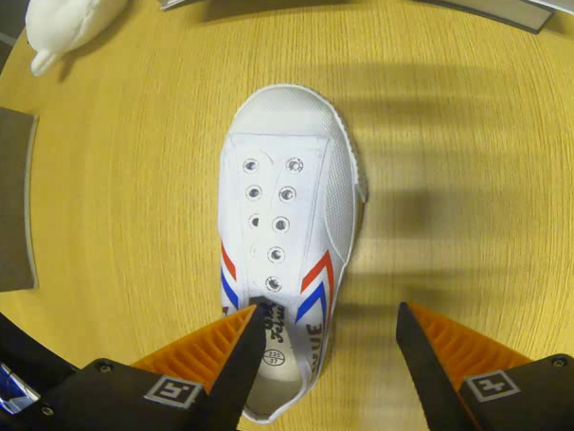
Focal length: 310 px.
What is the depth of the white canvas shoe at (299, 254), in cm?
18.2
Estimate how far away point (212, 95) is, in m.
0.236
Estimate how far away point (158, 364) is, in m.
0.083
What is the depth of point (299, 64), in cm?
22.6
